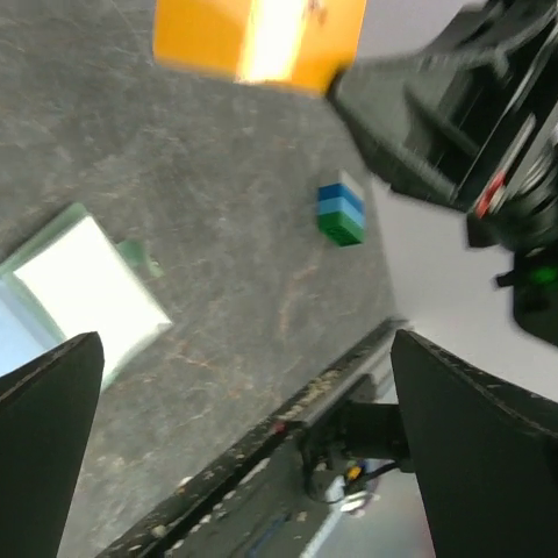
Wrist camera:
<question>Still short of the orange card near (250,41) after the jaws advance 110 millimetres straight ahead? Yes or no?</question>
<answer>No.</answer>
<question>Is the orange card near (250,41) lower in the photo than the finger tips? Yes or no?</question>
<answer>No.</answer>
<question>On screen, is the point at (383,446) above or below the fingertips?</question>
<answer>Below.</answer>
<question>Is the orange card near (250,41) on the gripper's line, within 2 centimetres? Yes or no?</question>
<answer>No.</answer>
